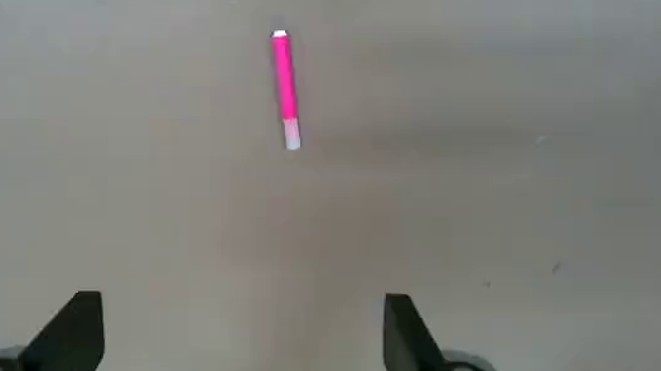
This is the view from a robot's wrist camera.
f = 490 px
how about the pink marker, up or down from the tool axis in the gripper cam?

Up.

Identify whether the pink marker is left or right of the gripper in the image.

Right.

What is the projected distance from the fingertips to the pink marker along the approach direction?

Roughly 39.2 cm.

